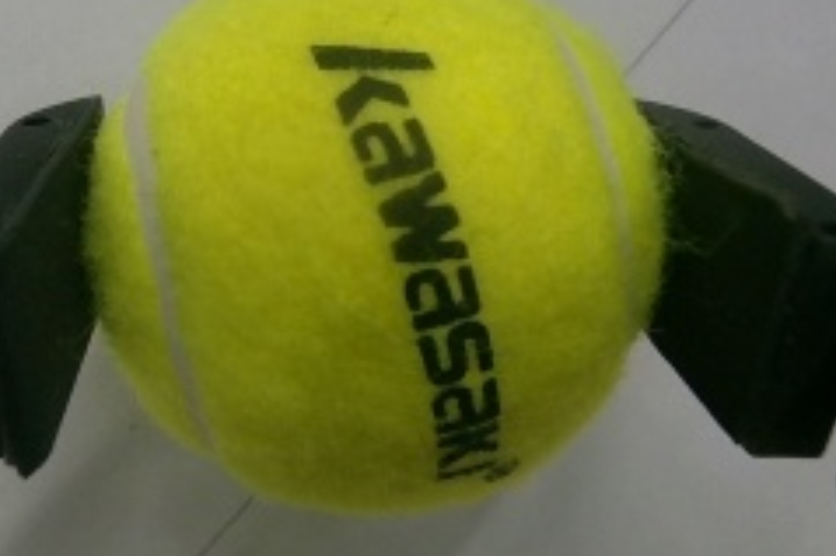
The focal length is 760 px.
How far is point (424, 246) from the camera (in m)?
0.074
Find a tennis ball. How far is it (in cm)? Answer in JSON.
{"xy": [376, 215], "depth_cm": 7.4}
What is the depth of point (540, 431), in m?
0.084
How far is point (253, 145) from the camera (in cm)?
7.7
